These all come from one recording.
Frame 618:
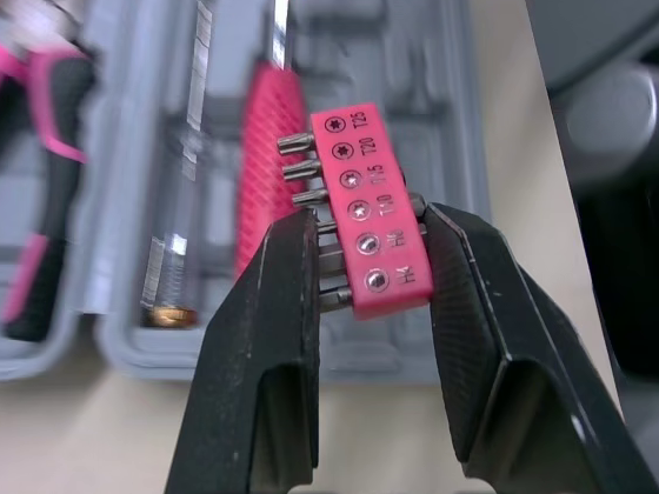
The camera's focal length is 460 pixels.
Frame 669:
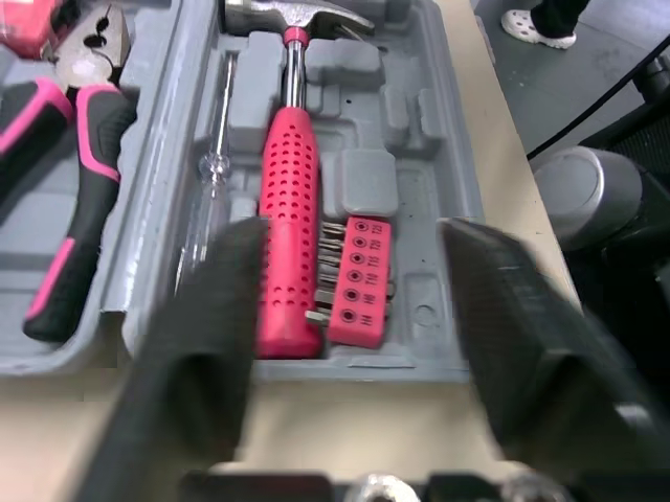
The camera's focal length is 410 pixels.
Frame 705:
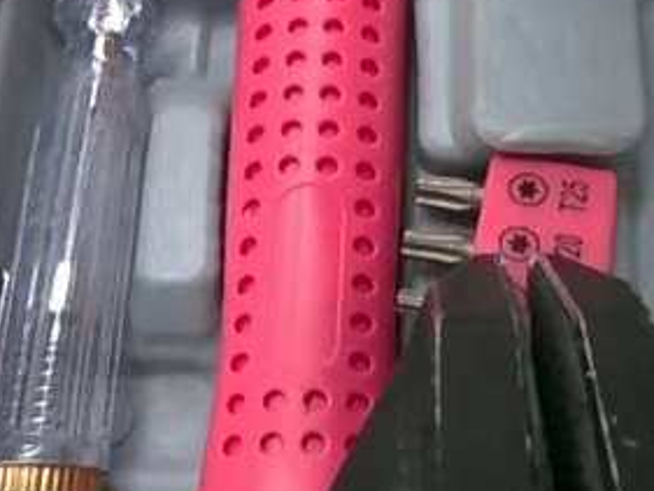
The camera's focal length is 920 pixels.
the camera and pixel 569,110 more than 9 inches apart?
Nope
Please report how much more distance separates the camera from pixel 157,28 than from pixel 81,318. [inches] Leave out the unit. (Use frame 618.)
1.5
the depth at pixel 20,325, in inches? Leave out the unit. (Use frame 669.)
5.1
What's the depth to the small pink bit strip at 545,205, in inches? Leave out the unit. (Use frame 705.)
4.4
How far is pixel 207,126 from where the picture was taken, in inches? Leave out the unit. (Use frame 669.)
6.6
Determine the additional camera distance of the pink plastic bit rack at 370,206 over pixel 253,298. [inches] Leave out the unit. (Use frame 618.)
1.1
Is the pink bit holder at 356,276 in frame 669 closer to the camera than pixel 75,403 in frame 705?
Nope
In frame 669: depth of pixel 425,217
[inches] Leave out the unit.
6.7
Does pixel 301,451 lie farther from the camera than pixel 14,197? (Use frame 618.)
Nope
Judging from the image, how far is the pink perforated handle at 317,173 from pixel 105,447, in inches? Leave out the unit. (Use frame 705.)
1.6
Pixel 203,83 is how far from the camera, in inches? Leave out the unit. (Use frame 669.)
6.9
